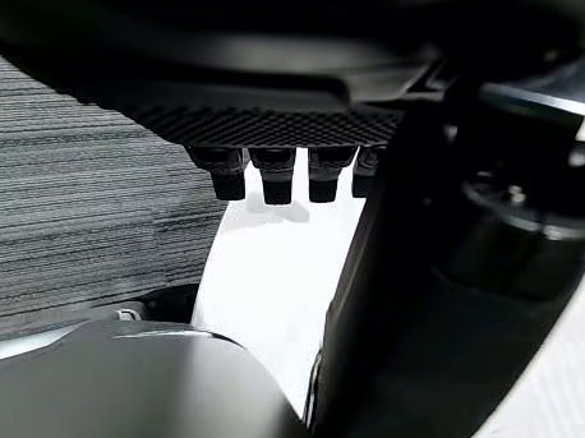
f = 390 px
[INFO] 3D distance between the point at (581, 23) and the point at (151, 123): 64 mm
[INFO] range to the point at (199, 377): 91 mm
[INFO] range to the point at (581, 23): 46 mm
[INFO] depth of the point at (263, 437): 72 mm
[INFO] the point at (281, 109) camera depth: 66 mm
